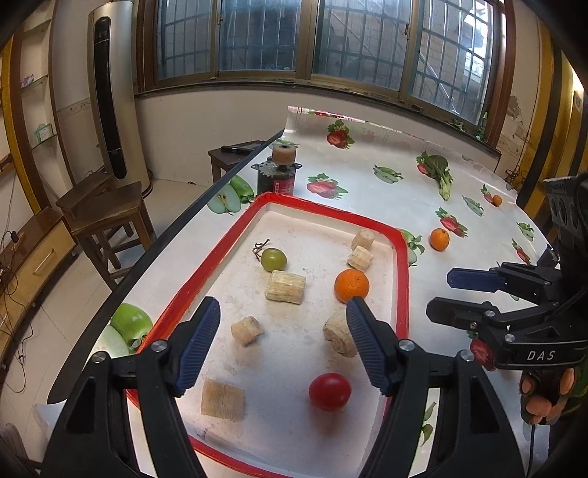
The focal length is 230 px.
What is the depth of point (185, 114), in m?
1.413
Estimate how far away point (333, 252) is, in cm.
27.8
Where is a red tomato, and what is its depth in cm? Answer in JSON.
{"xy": [329, 391], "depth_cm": 13.7}
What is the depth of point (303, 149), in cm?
53.1
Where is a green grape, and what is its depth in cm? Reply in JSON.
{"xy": [274, 259], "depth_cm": 23.9}
